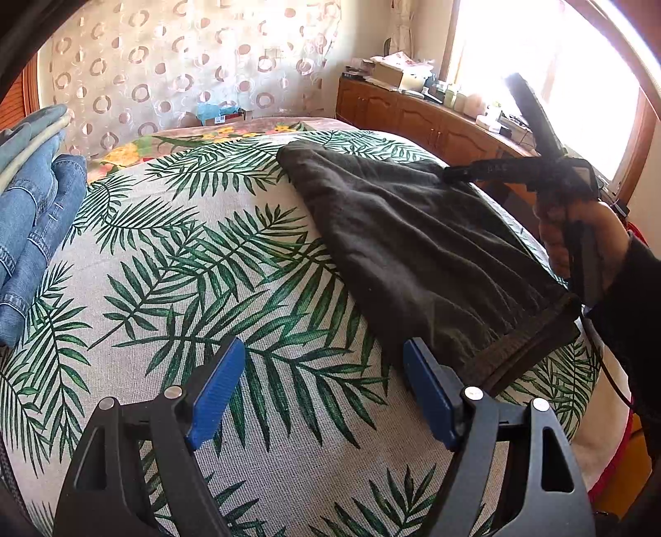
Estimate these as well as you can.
distance camera the spot at (507, 242)
Use m. Roughly is fine. -> 0.20
At what distance from the camera does the woven leaf-print cloth at (231, 264) appear? Use m. Roughly is fine. Write None for anything that's not in the picture. -> 0.16
Find the soft charcoal pants. Give the pixel, then the depth in m. Write None for anything that's not in the picture. -> (417, 252), 0.17 meters
